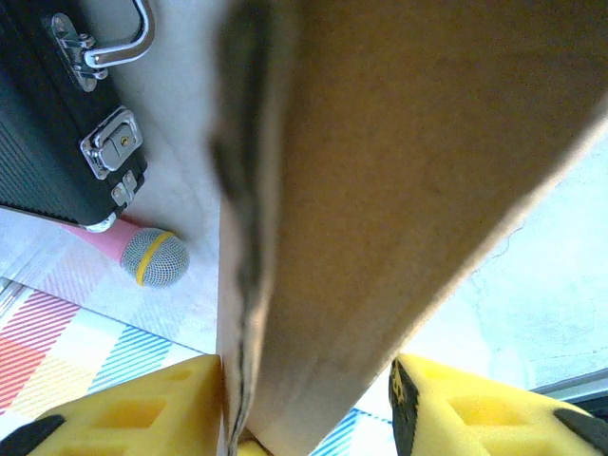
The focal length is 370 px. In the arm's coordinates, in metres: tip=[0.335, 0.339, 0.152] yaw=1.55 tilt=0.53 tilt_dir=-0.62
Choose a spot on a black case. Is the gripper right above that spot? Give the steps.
Black case: pixel (49, 180)
Spot straight below the gripper: (394, 88)
Gap right in the image ≈ -0.165 m
Gap up in the image ≈ -0.041 m
Image right, in the arm's axes = (cos(yaw), sin(yaw)) = (cos(1.55), sin(1.55)) = (0.021, 1.000)
Image up, in the arm's axes = (-sin(yaw), cos(yaw)) = (-1.000, 0.021)
Move = gap right * image right + gap up * image up = -0.165 * (0.021, 1.000) + (-0.041) * (-1.000, 0.021) = (0.038, -0.166) m
New position = tip + move = (0.335, 0.339) + (0.038, -0.166) = (0.373, 0.173) m
Length of the move = sqrt(0.038^2 + (-0.166)^2) = 0.170 m
Lined up (within 0.02 m)? 0.170 >= 0.02, so no
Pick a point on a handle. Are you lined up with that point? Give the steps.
Handle: pixel (125, 51)
Spot straight below the gripper: (394, 88)
Gap right in the image ≈ -0.125 m
Gap up in the image ≈ 0.011 m
Image right, in the arm's axes = (cos(yaw), sin(yaw)) = (cos(1.55), sin(1.55)) = (0.021, 1.000)
Image up, in the arm's axes = (-sin(yaw), cos(yaw)) = (-1.000, 0.021)
Move = gap right * image right + gap up * image up = -0.125 * (0.021, 1.000) + 0.011 * (-1.000, 0.021) = (-0.014, -0.125) m
New position = tip + move = (0.335, 0.339) + (-0.014, -0.125) = (0.321, 0.214) m
Length of the move = sqrt((-0.014)^2 + (-0.125)^2) = 0.126 m
Lined up (within 0.02 m)? 0.126 >= 0.02, so no
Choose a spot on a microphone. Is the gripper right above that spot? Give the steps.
Microphone: pixel (150, 254)
Spot straight below the gripper: (394, 88)
Gap right in the image ≈ -0.163 m
Gap up in the image ≈ -0.150 m
Image right, in the arm's axes = (cos(yaw), sin(yaw)) = (cos(1.55), sin(1.55)) = (0.021, 1.000)
Image up, in the arm's axes = (-sin(yaw), cos(yaw)) = (-1.000, 0.021)
Move = gap right * image right + gap up * image up = -0.163 * (0.021, 1.000) + (-0.150) * (-1.000, 0.021) = (0.147, -0.166) m
New position = tip + move = (0.335, 0.339) + (0.147, -0.166) = (0.482, 0.173) m
Length of the move = sqrt(0.147^2 + (-0.166)^2) = 0.222 m
Lined up (within 0.02 m)? 0.222 >= 0.02, so no
